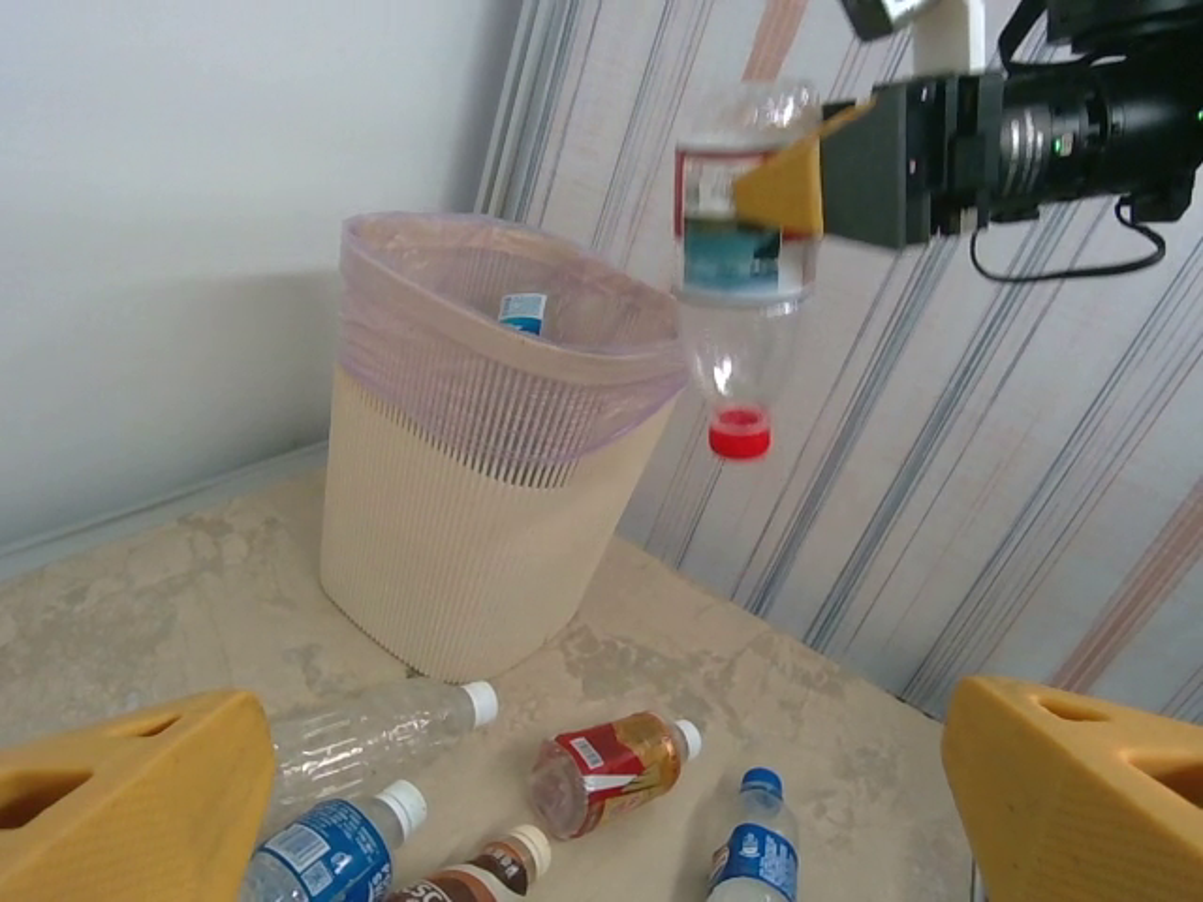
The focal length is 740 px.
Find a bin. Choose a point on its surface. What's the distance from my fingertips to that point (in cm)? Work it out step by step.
Where the fingertips would meet: pixel (600, 713), depth: about 9.4 cm
Bin: pixel (478, 510), depth: about 49.9 cm
Ahead = object depth - fingertip depth = 49.9 - 9.4 = 40.5 cm
Right of the fingertips: about -7.9 cm
Down from the fingertips: about 0.9 cm
Distance = sqrt(ahead^2 + right^2 + down^2) = sqrt(40.5^2 + (-7.9)^2 + 0.9^2) = 41.3 cm
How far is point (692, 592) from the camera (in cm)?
78.9
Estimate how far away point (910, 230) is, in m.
0.29
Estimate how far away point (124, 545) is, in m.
0.60
